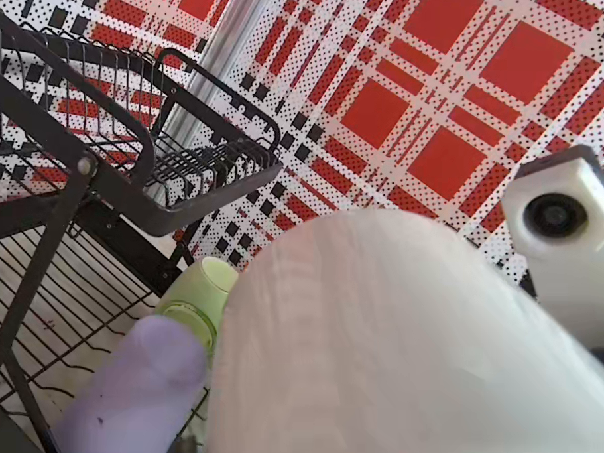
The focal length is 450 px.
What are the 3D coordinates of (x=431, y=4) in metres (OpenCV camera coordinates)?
(0.163, -0.277, 0.627)

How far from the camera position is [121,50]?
0.43m

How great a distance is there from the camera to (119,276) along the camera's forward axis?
0.56 m

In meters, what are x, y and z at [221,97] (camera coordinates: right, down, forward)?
(-0.140, -0.205, 0.736)

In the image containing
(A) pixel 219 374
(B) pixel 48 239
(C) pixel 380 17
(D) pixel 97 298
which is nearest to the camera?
(A) pixel 219 374

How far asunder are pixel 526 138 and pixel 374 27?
0.779 ft

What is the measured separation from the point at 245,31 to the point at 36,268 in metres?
0.56

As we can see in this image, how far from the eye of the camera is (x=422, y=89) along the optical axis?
646 millimetres

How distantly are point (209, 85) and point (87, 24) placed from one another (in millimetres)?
254

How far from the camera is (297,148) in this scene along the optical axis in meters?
0.71

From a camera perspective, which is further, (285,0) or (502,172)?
(285,0)

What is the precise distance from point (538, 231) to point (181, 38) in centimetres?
57.0

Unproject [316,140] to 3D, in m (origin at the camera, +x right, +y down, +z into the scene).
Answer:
(0.016, -0.125, 0.701)

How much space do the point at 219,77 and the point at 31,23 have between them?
1.062 feet

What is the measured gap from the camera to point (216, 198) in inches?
11.92

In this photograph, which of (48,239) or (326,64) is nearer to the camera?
(48,239)

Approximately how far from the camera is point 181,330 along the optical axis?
1.040 feet

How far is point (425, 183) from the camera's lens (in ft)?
2.17

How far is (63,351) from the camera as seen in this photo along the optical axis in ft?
1.37

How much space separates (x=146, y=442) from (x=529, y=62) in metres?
0.59

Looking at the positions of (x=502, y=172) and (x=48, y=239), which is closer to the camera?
(x=48, y=239)

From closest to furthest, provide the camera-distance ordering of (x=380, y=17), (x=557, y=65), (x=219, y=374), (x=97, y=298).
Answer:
(x=219, y=374), (x=97, y=298), (x=557, y=65), (x=380, y=17)

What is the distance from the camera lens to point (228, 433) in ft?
0.25
